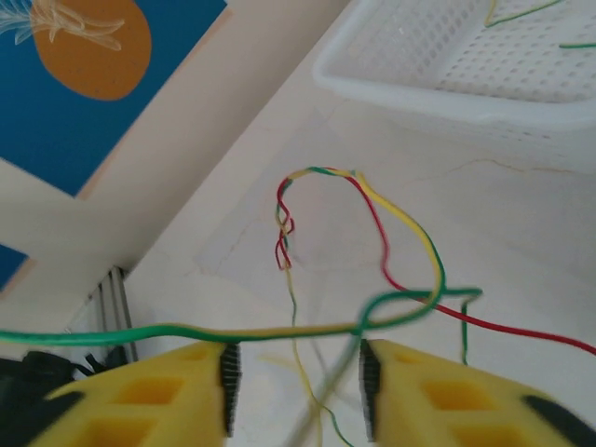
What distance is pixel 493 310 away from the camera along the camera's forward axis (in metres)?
0.238

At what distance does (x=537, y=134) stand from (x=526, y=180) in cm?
6.9

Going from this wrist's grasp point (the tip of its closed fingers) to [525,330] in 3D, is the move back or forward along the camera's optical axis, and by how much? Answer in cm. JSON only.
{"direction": "forward", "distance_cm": 12.6}

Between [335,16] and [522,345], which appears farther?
[335,16]

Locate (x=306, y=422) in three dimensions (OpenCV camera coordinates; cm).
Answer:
(0.8, 15.4, 28.1)

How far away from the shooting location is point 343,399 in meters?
0.271

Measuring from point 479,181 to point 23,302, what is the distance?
72.5cm

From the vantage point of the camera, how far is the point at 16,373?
35.3 centimetres

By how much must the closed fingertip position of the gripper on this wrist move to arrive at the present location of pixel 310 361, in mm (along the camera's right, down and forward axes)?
(11, 82, 213)

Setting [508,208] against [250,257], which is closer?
[508,208]

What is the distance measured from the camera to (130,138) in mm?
610

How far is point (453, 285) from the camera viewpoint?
0.263 m

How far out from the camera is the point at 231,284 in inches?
16.94

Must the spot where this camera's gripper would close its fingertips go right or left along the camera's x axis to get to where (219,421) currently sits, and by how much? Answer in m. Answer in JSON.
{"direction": "left", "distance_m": 0.018}

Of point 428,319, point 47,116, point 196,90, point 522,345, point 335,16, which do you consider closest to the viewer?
point 522,345

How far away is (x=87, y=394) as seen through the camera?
0.064m

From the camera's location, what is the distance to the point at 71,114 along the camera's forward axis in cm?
55.5

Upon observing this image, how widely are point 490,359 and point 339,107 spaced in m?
0.347

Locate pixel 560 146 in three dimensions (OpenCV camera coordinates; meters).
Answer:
(0.153, -0.045, 0.211)

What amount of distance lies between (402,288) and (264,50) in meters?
0.545

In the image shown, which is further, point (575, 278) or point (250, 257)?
point (250, 257)

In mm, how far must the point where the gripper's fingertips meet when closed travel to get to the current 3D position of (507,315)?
193

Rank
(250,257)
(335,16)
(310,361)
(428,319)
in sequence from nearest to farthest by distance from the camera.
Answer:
(428,319), (310,361), (250,257), (335,16)

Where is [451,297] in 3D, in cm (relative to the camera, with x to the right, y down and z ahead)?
(11.0, 5.3, 25.9)

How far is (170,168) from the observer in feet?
2.169

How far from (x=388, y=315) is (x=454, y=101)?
6.35 inches

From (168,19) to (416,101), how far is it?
50.4cm
